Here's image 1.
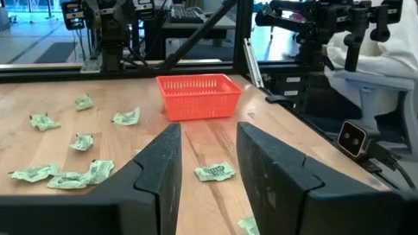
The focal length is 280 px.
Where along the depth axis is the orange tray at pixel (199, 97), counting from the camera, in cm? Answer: about 51.4 cm
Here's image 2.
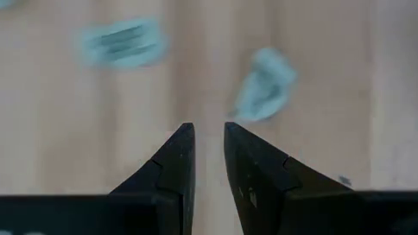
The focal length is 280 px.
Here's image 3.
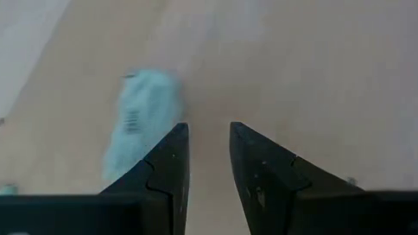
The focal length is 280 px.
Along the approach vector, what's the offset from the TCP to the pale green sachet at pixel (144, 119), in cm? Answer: about 2.4 cm
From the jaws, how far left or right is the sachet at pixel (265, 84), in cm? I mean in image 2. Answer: 4.7 cm to the right
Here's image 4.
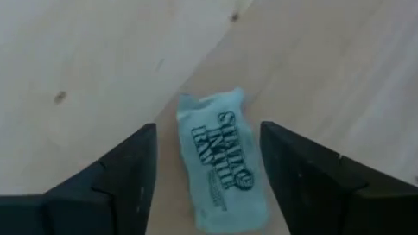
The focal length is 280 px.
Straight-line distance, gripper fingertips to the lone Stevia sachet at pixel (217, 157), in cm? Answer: about 1.3 cm
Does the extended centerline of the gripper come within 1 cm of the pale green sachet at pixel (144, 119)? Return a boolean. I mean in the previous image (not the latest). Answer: false
